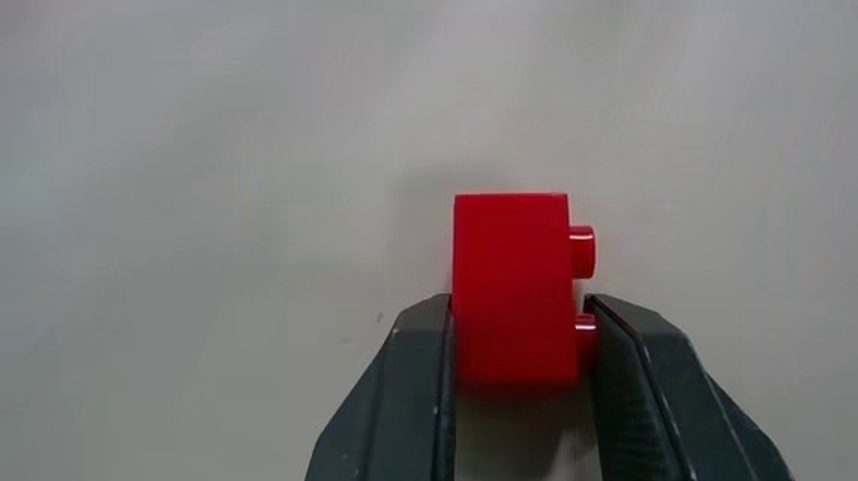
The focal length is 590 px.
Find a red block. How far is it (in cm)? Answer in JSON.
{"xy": [521, 253], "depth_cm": 9.2}
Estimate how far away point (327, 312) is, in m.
0.108
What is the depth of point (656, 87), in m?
0.125
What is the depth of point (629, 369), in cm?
7.5
